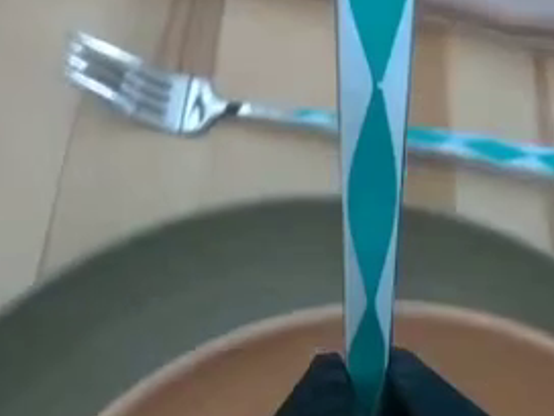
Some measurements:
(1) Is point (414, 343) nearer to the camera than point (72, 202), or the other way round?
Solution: Point (414, 343).
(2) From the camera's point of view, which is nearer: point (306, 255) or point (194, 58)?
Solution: Point (306, 255).
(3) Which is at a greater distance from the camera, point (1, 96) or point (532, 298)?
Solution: Point (1, 96).
